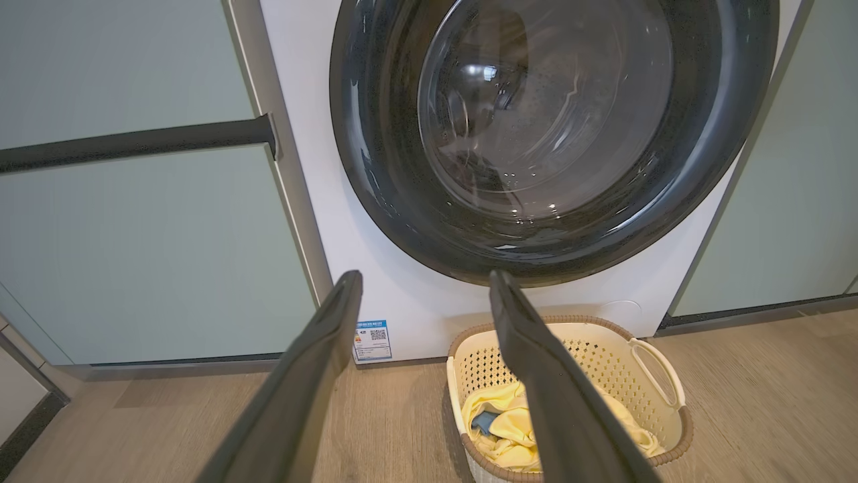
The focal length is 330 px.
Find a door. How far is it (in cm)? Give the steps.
Position in the image: (376, 168)
Edge pixels: (336, 143), (743, 143)
Apparent span = 743 - 336 = 407 px
Actual span ≈ 46.8 cm
Distance from the camera = focal length × actual span / apparent span = 330 × 46.8 / 407 = 37.9 cm
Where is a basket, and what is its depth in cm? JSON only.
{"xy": [602, 342], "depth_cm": 53.4}
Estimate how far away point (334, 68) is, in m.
0.326
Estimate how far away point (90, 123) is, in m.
0.365
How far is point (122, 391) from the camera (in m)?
0.669
